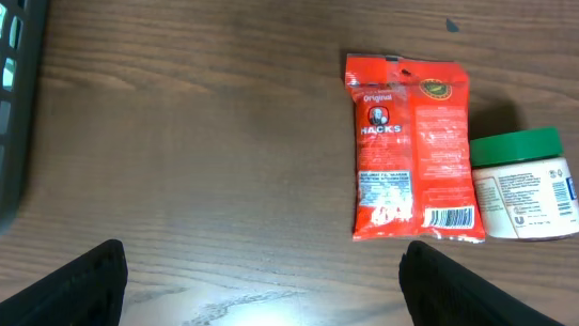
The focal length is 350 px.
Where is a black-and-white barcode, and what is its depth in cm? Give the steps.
Location: (447, 217)
Edges: (424, 217), (473, 217)
Apparent span = 473 - 424 = 49 px
True span ~ 4.2 cm
Depth = focal length * true span / apparent span = 350 * 4.2 / 49 = 30.0 cm
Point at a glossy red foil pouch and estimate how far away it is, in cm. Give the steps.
Location: (409, 93)
Edges: (357, 151), (468, 145)
Apparent span = sqrt((468 - 357)**2 + (151 - 145)**2) = 111 px
True span ~ 9.1 cm
Depth = focal length * true span / apparent span = 350 * 9.1 / 111 = 28.7 cm
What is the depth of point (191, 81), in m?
0.336
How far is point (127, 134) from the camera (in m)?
0.329
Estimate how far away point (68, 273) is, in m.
0.073
